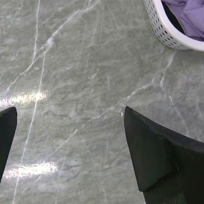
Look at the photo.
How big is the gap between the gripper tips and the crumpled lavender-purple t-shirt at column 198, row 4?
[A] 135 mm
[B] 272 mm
B
